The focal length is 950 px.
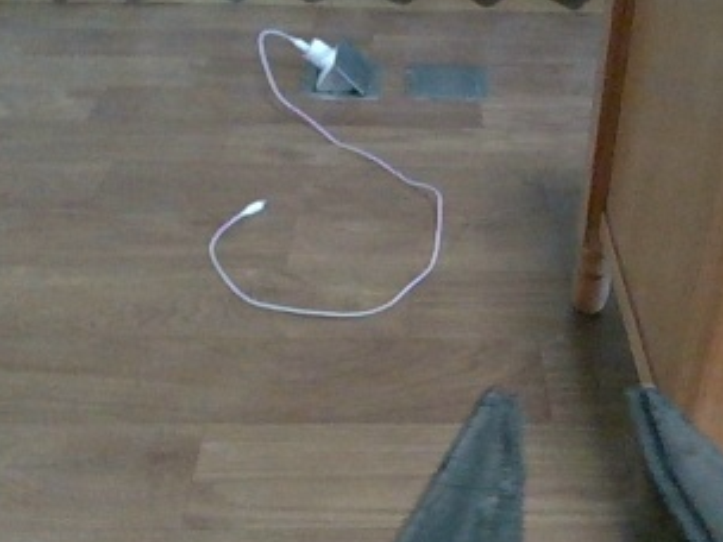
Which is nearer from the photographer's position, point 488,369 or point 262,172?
point 488,369

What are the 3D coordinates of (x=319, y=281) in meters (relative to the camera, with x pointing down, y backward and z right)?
(0.011, -1.032, -0.042)

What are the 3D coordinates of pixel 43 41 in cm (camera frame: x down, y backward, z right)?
(-38.3, -162.8, -52.3)

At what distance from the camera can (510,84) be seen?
4.750 ft

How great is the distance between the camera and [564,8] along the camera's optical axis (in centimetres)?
172.5

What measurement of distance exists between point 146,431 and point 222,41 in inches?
36.24

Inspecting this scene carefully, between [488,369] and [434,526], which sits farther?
[488,369]

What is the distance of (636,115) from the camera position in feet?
2.37

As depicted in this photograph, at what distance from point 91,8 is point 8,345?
3.179 ft

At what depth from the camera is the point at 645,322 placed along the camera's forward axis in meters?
0.70

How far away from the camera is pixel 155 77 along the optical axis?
1497 millimetres

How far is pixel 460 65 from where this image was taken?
4.968 ft

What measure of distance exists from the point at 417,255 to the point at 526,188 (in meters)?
0.20

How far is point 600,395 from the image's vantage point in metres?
0.86

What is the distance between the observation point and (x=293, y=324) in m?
0.98

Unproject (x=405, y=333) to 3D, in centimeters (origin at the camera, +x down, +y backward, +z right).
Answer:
(6.3, -95.3, 4.6)

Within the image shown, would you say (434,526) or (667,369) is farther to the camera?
(667,369)

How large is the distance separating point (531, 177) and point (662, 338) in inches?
23.29

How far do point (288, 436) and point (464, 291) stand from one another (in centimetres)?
26.5

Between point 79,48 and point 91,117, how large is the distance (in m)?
0.27

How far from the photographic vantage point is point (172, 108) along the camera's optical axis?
1405 millimetres

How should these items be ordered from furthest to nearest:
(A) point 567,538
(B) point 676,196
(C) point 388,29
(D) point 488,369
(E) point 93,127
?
(C) point 388,29 > (E) point 93,127 > (D) point 488,369 > (A) point 567,538 > (B) point 676,196

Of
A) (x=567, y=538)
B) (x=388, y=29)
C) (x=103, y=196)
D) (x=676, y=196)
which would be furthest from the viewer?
(x=388, y=29)
